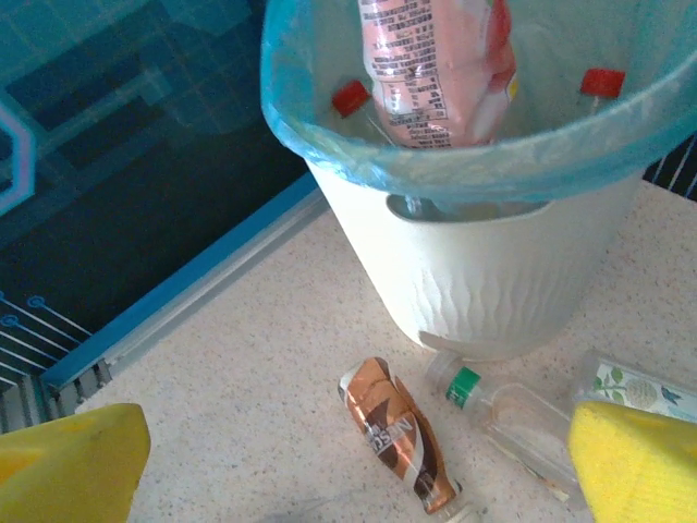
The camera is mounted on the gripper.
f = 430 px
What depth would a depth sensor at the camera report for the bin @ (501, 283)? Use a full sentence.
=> From the lens, the bin @ (501, 283) is about 11.5 inches away.
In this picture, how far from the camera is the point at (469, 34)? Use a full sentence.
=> From the lens, the point at (469, 34) is about 6.9 inches away.
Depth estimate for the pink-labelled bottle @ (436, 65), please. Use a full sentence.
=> The pink-labelled bottle @ (436, 65) lies at roughly 7.1 inches from the camera.
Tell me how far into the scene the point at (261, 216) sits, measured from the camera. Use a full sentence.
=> Seen from the camera, the point at (261, 216) lies at a depth of 26.0 inches.
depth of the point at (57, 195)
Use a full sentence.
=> The picture puts the point at (57, 195) at a depth of 18.9 inches.
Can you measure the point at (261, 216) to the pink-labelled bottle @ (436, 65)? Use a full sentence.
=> The pink-labelled bottle @ (436, 65) lies at a distance from the point at (261, 216) of about 20.1 inches.
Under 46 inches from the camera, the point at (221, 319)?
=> Yep.
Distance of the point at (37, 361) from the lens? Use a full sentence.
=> Measured from the camera, the point at (37, 361) is 22.8 inches away.
